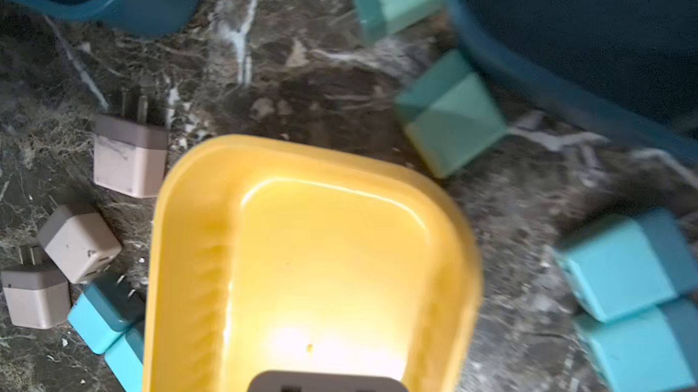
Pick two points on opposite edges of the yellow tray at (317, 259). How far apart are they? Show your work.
Real span ≈ 16.9 cm
Edges: (145, 327), (467, 348)
Span in pixels = √((467 − 145)² + (348 − 327)²) = 323 px
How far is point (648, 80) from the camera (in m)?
0.171
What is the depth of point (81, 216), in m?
0.251
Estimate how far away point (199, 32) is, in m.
0.227
